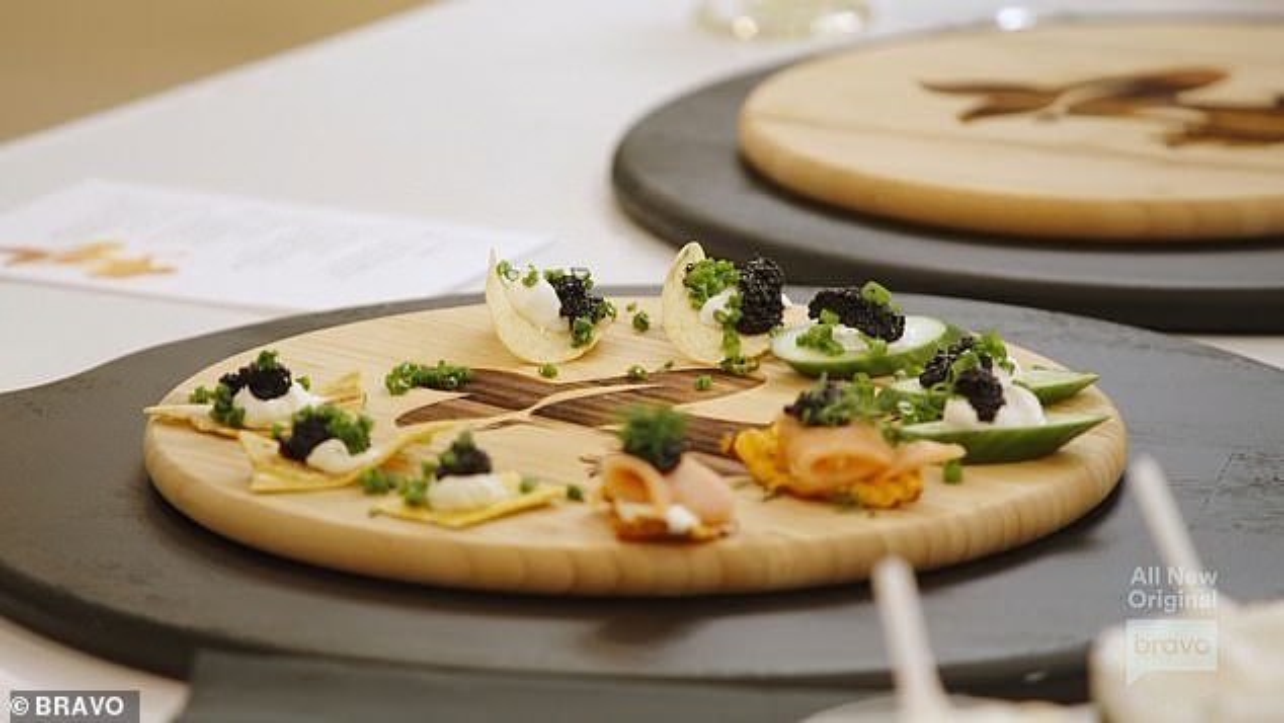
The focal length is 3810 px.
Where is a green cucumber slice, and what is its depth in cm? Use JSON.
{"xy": [1027, 379], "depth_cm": 120.0}
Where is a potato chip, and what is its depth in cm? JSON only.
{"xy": [209, 424], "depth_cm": 117.6}
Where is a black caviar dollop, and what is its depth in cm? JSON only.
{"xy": [859, 312], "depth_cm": 124.1}
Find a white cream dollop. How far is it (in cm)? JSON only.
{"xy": [1005, 416], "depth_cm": 114.3}
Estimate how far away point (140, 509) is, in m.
1.156
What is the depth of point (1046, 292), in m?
1.411
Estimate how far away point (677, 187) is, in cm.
157.7
